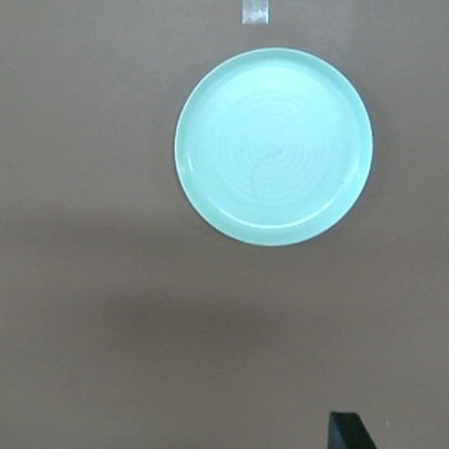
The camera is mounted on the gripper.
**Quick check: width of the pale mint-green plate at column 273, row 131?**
roughly 18.6 cm

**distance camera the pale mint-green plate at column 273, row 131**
Its depth is about 54.8 cm.

